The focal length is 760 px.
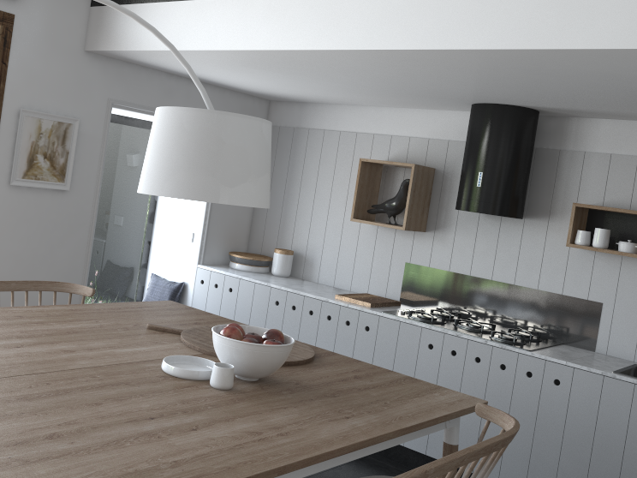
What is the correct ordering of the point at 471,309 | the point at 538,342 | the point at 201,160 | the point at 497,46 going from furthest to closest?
the point at 471,309 > the point at 538,342 > the point at 497,46 > the point at 201,160

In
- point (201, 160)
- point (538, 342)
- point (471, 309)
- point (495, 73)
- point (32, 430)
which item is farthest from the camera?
point (471, 309)

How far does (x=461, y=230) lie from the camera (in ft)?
17.2

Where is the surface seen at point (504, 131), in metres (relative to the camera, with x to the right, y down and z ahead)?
(1.12, -0.66, 4.69)

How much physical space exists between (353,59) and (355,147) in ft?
6.55

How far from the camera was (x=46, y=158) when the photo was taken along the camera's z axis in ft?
15.2

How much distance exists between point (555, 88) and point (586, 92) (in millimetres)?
158

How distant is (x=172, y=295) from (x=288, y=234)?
105 centimetres

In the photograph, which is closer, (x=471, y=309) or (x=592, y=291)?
(x=592, y=291)

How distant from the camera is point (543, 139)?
195 inches

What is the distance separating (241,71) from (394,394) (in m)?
2.56

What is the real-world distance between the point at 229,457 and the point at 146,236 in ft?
14.4

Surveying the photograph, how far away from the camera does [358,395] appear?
2.86m

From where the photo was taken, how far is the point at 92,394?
2345mm

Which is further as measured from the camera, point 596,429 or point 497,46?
point 596,429

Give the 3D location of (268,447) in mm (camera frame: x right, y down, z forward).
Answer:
(-140, 584, 2152)

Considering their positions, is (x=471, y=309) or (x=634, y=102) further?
(x=471, y=309)

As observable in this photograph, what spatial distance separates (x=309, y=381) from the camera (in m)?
2.94

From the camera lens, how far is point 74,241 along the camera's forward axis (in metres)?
4.94

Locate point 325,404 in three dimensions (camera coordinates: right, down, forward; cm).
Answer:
(2, 57, 267)

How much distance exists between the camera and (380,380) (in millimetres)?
3143

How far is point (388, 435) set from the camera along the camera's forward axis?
2477mm

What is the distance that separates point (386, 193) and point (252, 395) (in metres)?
3.19
